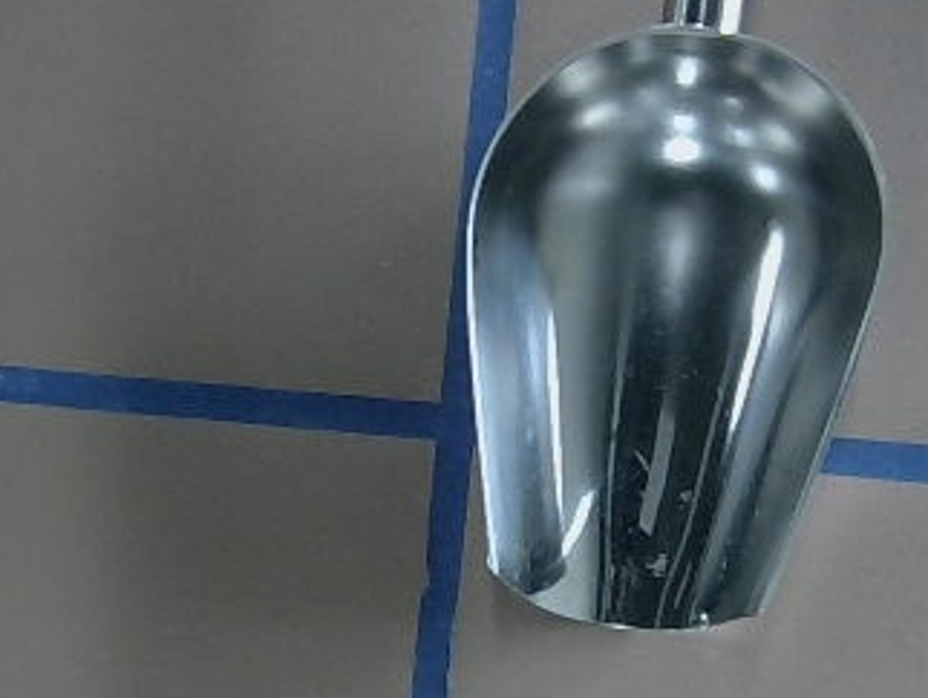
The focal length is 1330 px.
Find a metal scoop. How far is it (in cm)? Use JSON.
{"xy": [678, 359], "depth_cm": 32.5}
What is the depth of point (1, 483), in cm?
36.8
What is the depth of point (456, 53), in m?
0.360
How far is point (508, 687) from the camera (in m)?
0.355
